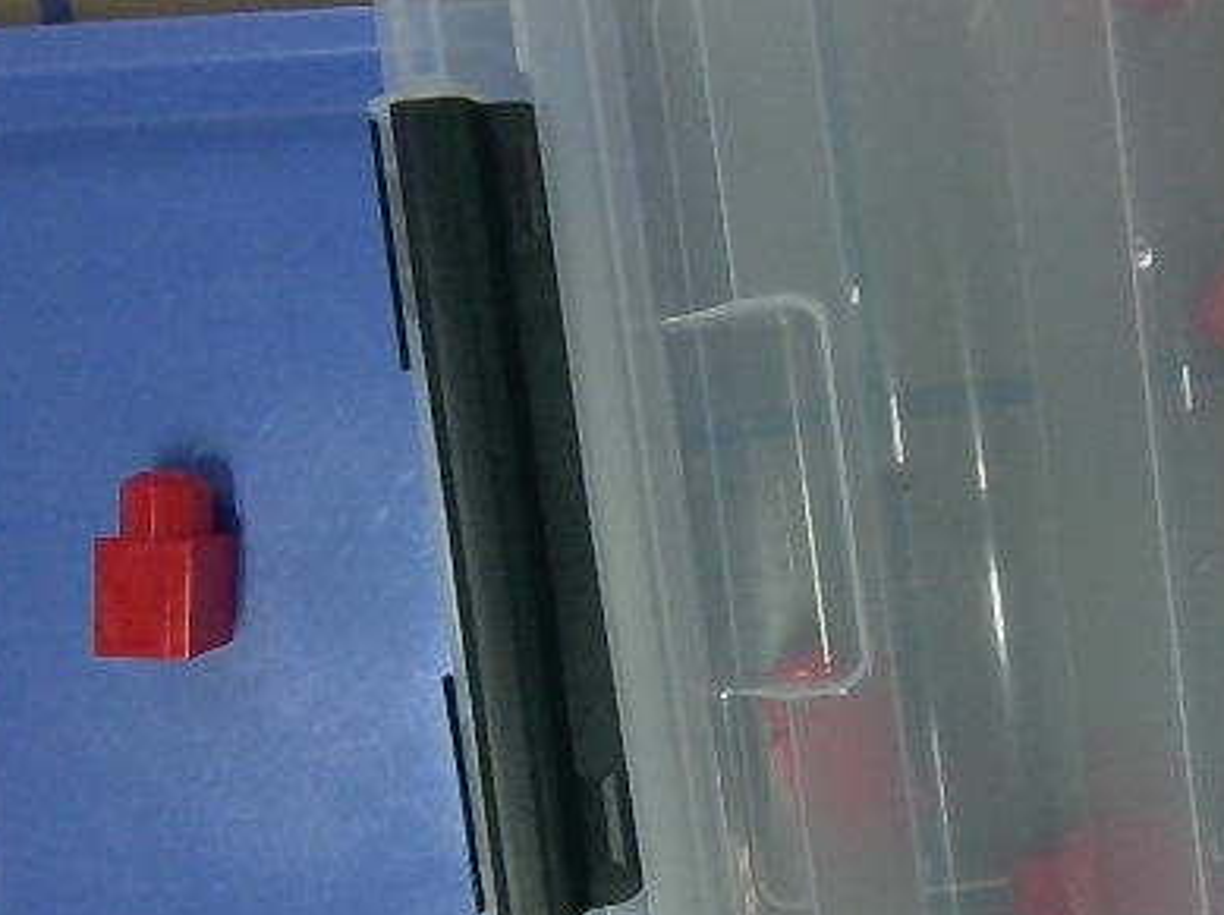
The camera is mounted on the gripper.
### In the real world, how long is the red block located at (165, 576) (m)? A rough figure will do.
0.06 metres.

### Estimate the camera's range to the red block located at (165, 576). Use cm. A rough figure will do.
45 centimetres.

